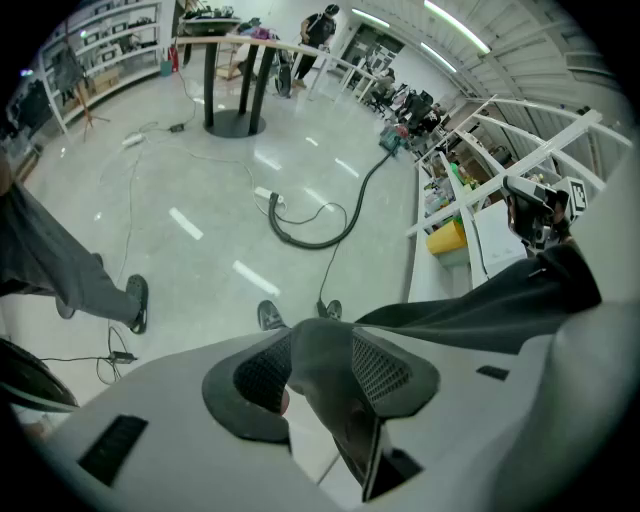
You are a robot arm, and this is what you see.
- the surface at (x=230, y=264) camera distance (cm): 71.2
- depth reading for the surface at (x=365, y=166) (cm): 157.7
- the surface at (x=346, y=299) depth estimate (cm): 92.7
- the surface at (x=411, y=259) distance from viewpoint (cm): 136.7
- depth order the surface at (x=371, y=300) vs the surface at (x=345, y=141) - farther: surface at (x=345, y=141)
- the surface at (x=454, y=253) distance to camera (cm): 105.7
